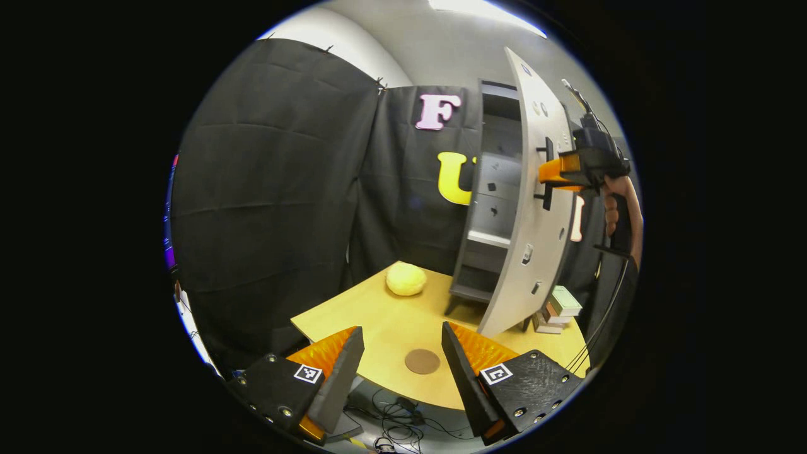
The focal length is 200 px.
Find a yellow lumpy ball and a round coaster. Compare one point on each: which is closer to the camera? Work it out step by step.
Yellow lumpy ball: pixel (405, 275), depth ≈ 79.6 cm
Round coaster: pixel (421, 360), depth ≈ 44.2 cm
Compare the depths: 44.2 < 79.6
Closer to the camera: round coaster
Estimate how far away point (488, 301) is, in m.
0.579
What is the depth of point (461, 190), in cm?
102.2
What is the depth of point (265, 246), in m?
0.861
